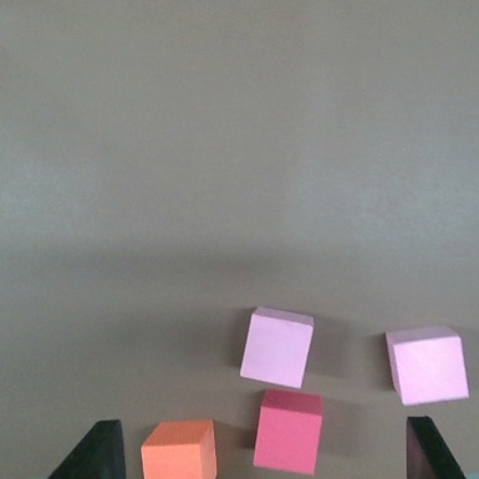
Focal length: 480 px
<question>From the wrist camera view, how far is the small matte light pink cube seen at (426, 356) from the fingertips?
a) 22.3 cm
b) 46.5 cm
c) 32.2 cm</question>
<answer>c) 32.2 cm</answer>
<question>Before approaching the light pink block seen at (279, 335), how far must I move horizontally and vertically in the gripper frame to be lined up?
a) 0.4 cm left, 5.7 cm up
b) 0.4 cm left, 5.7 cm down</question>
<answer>b) 0.4 cm left, 5.7 cm down</answer>
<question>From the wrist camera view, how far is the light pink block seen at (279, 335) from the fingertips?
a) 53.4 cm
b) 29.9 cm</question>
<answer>b) 29.9 cm</answer>
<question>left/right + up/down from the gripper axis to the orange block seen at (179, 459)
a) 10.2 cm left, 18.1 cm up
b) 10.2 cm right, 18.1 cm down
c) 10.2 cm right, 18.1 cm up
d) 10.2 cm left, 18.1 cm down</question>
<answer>d) 10.2 cm left, 18.1 cm down</answer>
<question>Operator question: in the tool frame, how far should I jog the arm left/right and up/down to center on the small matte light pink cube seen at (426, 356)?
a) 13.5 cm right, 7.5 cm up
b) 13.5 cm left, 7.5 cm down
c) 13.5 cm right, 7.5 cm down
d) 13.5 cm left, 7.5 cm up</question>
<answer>c) 13.5 cm right, 7.5 cm down</answer>
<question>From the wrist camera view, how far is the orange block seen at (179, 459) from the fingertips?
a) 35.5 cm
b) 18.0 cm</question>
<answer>a) 35.5 cm</answer>
